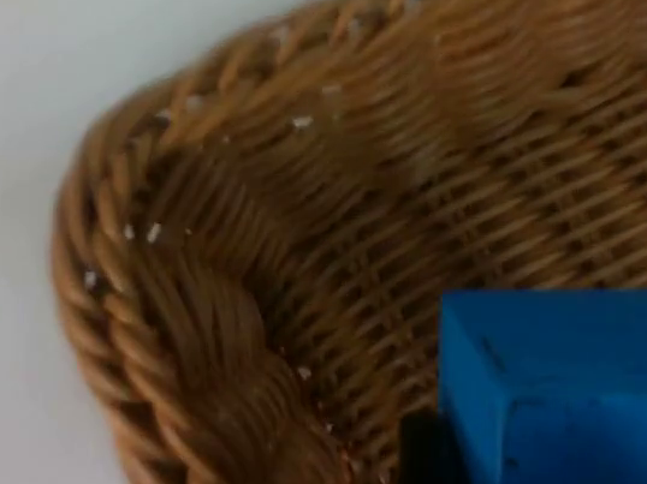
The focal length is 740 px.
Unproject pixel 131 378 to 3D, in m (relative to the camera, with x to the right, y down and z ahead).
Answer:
(-0.033, 0.023, 0.126)

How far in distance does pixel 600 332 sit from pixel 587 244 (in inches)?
3.28

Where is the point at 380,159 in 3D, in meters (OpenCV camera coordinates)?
(0.013, -0.020, 0.175)

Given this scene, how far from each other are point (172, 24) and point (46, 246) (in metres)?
0.066

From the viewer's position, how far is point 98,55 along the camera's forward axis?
0.631 ft

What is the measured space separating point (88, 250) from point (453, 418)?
0.218 feet

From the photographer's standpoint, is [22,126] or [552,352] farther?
[22,126]

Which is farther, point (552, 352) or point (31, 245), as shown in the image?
point (31, 245)

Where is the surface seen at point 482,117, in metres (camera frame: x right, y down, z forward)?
(0.038, -0.030, 0.177)

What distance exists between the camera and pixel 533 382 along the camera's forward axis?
81 mm

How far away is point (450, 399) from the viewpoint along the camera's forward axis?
10.6 centimetres

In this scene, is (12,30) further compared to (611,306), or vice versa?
(12,30)

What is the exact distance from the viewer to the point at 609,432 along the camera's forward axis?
0.250 ft

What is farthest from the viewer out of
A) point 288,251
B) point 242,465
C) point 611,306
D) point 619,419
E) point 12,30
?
point 12,30

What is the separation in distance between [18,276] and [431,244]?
0.336ft

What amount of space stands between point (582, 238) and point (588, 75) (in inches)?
1.51

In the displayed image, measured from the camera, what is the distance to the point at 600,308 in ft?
0.353

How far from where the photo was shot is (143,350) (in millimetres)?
128

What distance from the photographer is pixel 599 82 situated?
0.177 meters

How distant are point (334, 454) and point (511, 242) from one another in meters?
0.064

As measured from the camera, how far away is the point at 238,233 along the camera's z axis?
162mm

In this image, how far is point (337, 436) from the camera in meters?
0.169

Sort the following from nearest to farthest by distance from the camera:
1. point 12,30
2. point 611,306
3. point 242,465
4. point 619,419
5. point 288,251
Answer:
point 619,419
point 611,306
point 242,465
point 288,251
point 12,30
